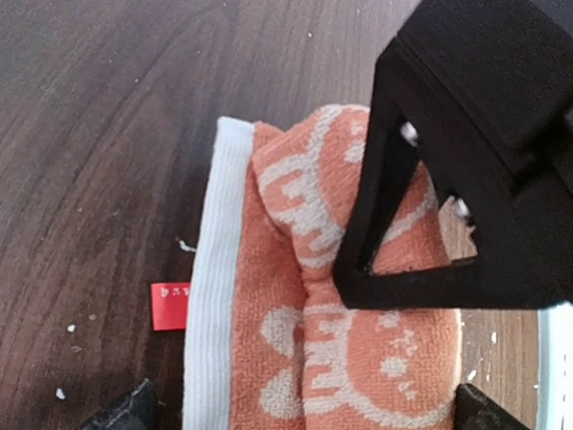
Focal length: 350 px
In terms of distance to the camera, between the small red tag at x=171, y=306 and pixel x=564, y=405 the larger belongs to pixel x=564, y=405.
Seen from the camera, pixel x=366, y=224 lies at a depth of 10 centimetres.
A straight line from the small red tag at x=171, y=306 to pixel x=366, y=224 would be 7 centimetres long.
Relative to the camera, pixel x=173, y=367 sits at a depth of 10 centimetres.
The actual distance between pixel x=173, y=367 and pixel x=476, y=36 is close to 12 centimetres.
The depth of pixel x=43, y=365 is 8 centimetres.
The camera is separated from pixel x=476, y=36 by 4 centimetres.
